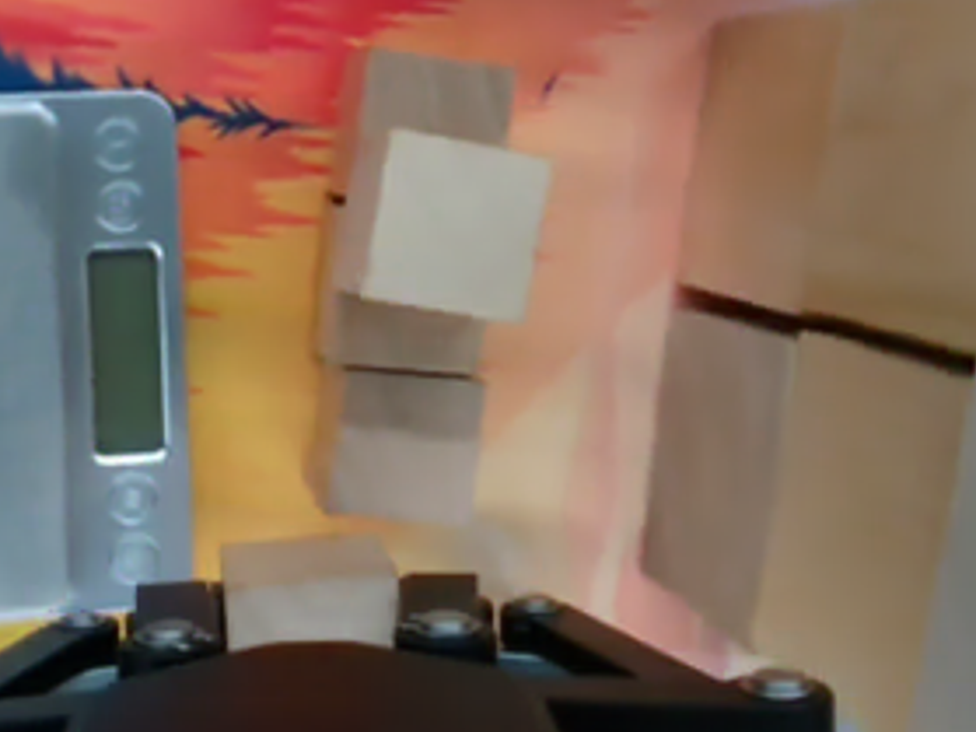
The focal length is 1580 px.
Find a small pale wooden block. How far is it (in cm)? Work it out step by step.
Location: (449, 197)
Endpoints: (425, 307), (457, 142)
Size in pixels = √((457 - 425)² + (307 - 142)²) = 168 px
Actual size ≈ 3.0 cm
Depth = focal length × actual size / size in pixels = 1580 × 3.0 / 168 = 28.2 cm
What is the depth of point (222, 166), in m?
0.332
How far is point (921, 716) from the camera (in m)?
0.234
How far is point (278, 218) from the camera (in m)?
0.334
